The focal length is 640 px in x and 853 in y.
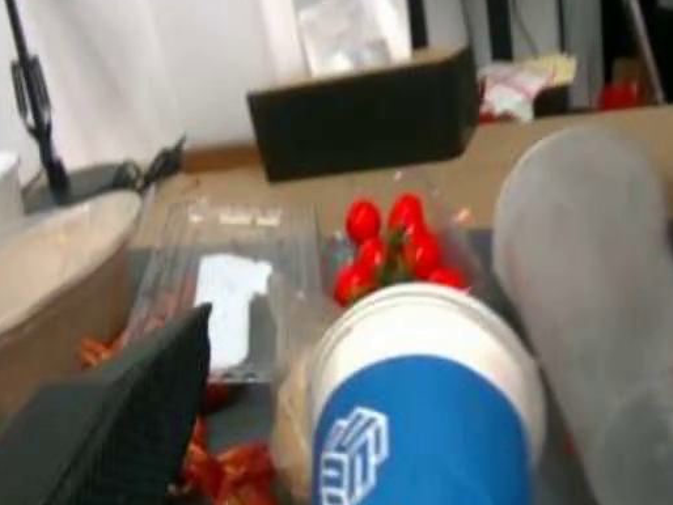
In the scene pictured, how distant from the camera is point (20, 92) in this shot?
0.813 meters

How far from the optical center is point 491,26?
4.299 feet

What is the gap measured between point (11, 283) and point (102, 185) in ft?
1.066

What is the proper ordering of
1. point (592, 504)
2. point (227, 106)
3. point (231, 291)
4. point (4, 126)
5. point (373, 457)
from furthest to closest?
point (4, 126) → point (227, 106) → point (231, 291) → point (592, 504) → point (373, 457)

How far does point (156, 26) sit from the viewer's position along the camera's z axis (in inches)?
32.23

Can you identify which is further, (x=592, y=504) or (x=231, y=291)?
(x=231, y=291)

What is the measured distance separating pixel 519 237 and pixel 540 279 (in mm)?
31

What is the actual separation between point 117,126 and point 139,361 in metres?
0.914

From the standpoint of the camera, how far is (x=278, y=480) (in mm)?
302

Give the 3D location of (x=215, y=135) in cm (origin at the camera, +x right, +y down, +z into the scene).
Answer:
(-14.9, -10.9, 83.5)

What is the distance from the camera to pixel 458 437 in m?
0.187

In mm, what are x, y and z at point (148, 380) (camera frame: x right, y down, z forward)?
(-27, 14, 98)

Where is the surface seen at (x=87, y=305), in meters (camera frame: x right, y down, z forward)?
(-0.149, 0.025, 0.408)

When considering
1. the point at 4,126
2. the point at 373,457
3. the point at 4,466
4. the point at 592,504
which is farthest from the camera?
the point at 4,126

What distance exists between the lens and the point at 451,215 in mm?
523

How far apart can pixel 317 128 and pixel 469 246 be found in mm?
274

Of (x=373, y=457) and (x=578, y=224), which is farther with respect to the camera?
(x=578, y=224)

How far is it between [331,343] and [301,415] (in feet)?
0.173

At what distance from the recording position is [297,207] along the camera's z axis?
0.647 m

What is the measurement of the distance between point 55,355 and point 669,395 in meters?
0.339

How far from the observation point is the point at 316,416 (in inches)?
8.84

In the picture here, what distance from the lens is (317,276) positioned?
420 millimetres

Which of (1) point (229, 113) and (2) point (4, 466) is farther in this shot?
(1) point (229, 113)
